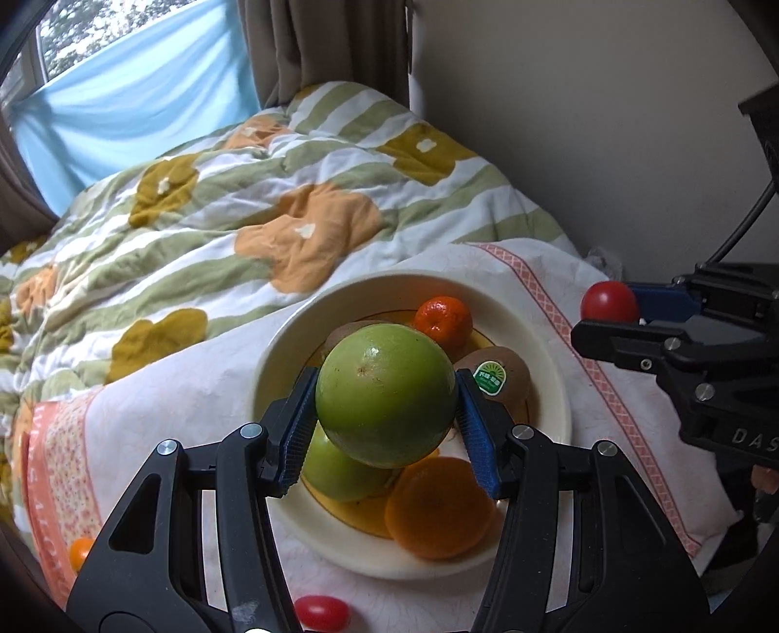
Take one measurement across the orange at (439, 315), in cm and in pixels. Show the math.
True span ≈ 3.7 cm
Edges: (424, 303), (468, 338)
Span in pixels = √((468 - 424)² + (338 - 303)²) = 56 px
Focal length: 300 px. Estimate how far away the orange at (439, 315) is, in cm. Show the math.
Distance = focal length × true span / span in pixels = 300 × 3.7 / 56 = 19.8 cm
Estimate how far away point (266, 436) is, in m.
0.07
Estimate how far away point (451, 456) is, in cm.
16.7
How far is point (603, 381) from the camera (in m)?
0.19
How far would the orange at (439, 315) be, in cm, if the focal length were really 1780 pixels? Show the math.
Distance = focal length × true span / span in pixels = 1780 × 3.7 / 56 = 117.6 cm
